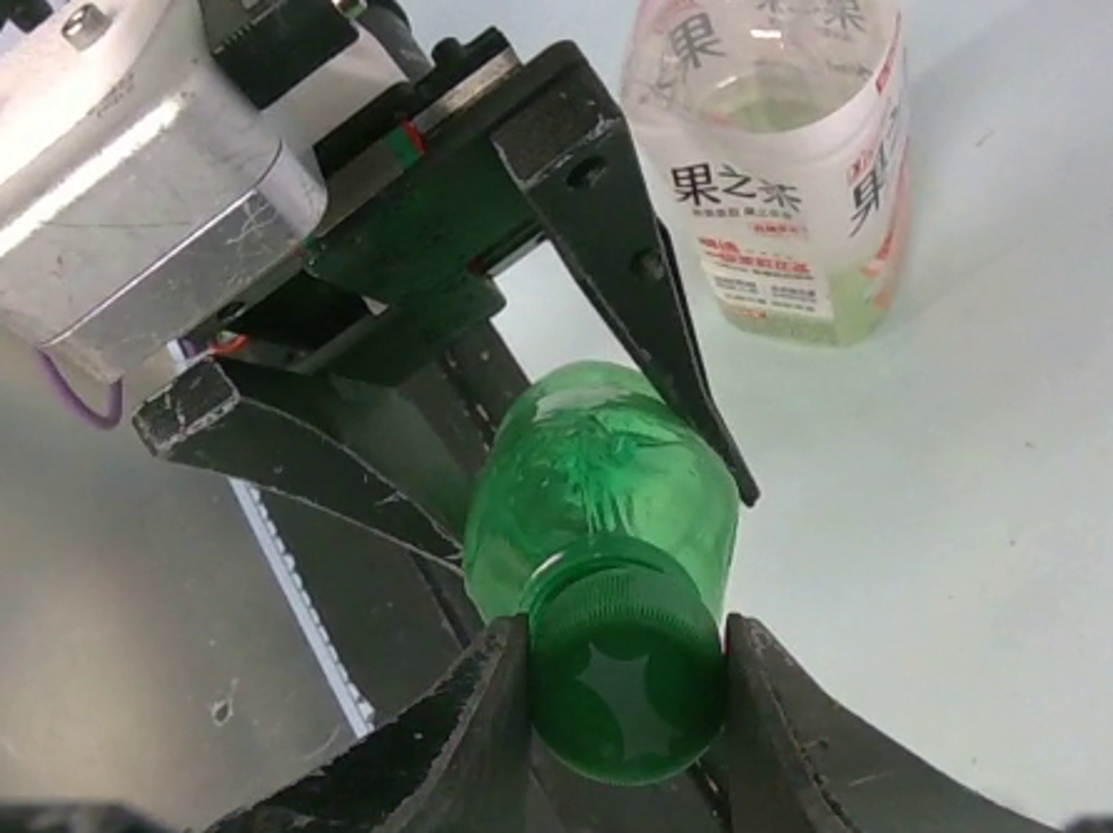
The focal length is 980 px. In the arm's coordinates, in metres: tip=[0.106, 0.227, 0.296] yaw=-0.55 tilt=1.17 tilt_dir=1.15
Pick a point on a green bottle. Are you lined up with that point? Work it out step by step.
Green bottle: at (622, 592)
Spot straight below the gripper: (824, 727)
Offset right in the image ≈ 0.004 m
Offset up in the image ≈ 0.003 m
Image right, in the arm's axes = (cos(yaw), sin(yaw)) = (cos(-0.55), sin(-0.55)) = (0.853, -0.523)
Image up, in the arm's axes = (-sin(yaw), cos(yaw)) = (0.523, 0.853)
Move = offset right * image right + offset up * image up = 0.004 * (0.853, -0.523) + 0.003 * (0.523, 0.853) = (0.005, 0.000) m
Target = tip + move = (0.106, 0.227) + (0.005, 0.000) = (0.111, 0.227) m
Distance to move = sqrt(0.005^2 + 0.000^2) = 0.005 m
Lined up (within 0.02 m)? 0.005 < 0.02, so yes
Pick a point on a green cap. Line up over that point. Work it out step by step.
Green cap: at (630, 667)
Spot straight below the gripper: (824, 727)
Offset right in the image ≈ 0.004 m
Offset up in the image ≈ -0.007 m (measured in the arm's xy plane; from this camera angle, the point appears above the landing spot)
Image right, in the arm's axes = (cos(yaw), sin(yaw)) = (cos(-0.55), sin(-0.55)) = (0.853, -0.523)
Image up, in the arm's axes = (-sin(yaw), cos(yaw)) = (0.523, 0.853)
Move = offset right * image right + offset up * image up = 0.004 * (0.853, -0.523) + (-0.007) * (0.523, 0.853) = (0.000, -0.008) m
Target = tip + move = (0.106, 0.227) + (0.000, -0.008) = (0.106, 0.219) m
Distance to move = sqrt(0.000^2 + (-0.008)^2) = 0.008 m
Lined up before moving (within 0.02 m)? 0.008 < 0.02, so yes
